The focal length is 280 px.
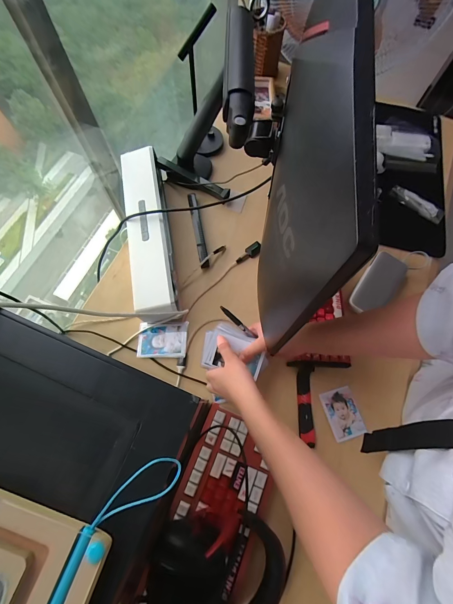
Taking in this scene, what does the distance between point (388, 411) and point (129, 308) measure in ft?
1.874

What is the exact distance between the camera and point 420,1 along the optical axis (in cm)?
66.1

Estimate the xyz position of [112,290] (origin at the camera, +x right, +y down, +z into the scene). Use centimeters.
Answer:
(-24.6, -2.5, 59.8)

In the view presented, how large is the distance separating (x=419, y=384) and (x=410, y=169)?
21.96 inches

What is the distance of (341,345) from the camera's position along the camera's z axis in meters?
0.443

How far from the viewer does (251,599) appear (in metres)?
0.415

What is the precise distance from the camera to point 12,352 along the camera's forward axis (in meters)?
0.198

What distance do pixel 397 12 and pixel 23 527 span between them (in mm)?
1132

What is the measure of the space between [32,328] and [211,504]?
15.95 inches

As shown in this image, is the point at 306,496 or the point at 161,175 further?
the point at 161,175

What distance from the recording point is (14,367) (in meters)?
0.195

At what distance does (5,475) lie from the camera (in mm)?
176

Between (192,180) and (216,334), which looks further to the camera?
(192,180)

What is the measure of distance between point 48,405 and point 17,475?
0.043 metres

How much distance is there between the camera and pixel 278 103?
0.340 m

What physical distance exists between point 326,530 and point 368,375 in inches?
13.42

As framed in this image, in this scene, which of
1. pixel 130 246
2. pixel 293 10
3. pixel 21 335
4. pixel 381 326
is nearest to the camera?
pixel 21 335

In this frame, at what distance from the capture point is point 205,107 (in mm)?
612

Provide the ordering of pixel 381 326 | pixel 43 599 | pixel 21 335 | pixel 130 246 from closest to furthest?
pixel 43 599, pixel 21 335, pixel 381 326, pixel 130 246

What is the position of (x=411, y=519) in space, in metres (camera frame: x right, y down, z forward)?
(0.220, 0.259, 0.331)

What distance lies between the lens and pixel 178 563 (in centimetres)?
34.5

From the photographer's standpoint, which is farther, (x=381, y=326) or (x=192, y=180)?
(x=192, y=180)

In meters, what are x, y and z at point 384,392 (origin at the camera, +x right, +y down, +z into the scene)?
(0.311, 0.179, 0.547)
